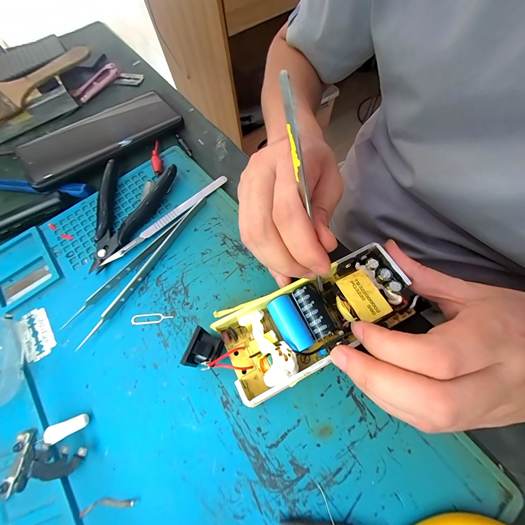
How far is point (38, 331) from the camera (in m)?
0.18
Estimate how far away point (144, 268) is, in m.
0.20
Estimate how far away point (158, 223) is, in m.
0.22
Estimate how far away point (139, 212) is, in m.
0.22
